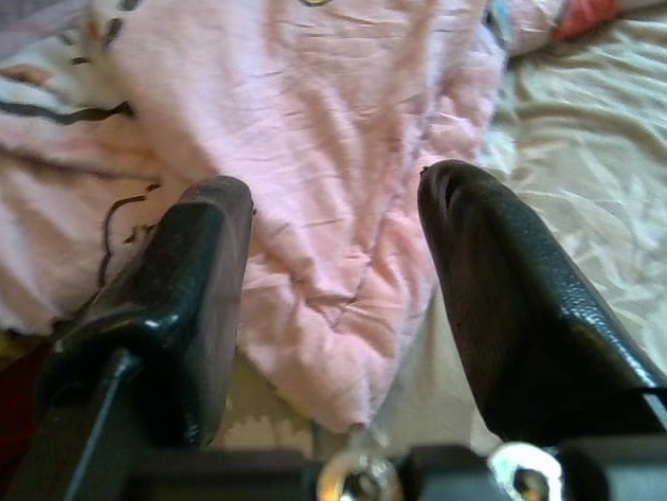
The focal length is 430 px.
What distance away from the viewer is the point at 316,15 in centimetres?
28.0

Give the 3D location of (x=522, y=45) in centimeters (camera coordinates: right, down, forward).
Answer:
(14.2, -15.5, 31.5)

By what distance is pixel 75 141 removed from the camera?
9.91 inches

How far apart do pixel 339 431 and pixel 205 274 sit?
160mm

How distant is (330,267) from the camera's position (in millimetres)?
215

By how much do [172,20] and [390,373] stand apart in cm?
24.0

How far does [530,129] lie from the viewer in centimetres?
29.9

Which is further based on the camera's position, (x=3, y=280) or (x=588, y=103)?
(x=588, y=103)

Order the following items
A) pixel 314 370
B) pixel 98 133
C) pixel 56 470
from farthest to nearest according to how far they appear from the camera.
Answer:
1. pixel 98 133
2. pixel 314 370
3. pixel 56 470

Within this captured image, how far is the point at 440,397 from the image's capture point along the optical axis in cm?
21.4

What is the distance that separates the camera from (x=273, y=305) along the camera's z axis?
0.206m

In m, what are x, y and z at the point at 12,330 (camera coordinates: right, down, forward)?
(-0.182, 0.045, 0.238)

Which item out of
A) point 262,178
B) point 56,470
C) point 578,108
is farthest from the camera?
point 578,108

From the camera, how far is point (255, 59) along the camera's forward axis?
259mm

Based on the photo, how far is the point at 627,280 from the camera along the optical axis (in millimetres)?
238

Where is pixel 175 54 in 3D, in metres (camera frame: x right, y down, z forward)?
(-0.091, -0.113, 0.241)

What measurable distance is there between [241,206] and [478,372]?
54 millimetres

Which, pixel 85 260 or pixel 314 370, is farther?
pixel 85 260

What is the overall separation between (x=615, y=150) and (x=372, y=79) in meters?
0.173

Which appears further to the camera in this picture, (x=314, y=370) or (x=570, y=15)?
(x=570, y=15)

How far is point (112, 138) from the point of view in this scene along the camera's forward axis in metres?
0.256

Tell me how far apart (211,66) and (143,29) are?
0.050 meters

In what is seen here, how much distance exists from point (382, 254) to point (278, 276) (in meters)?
0.057
